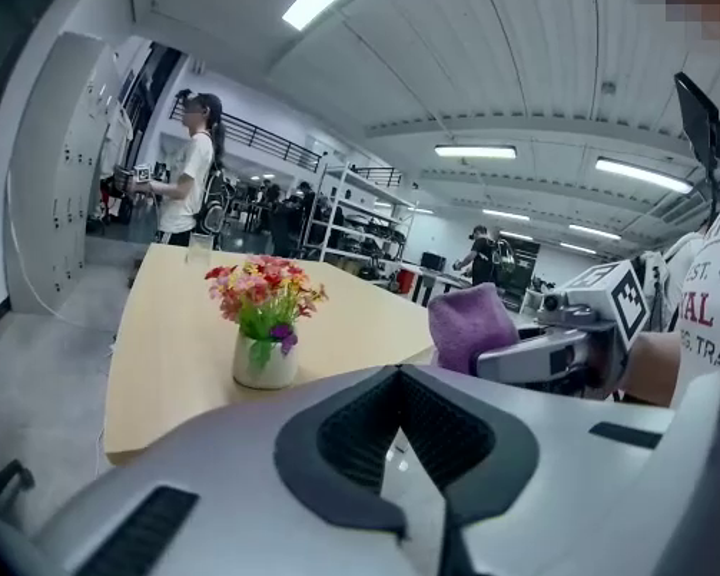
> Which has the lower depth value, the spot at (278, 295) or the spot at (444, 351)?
the spot at (444, 351)
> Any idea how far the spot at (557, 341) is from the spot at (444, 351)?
0.095 m
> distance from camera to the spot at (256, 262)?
0.320 m
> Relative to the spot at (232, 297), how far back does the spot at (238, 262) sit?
0.639 m
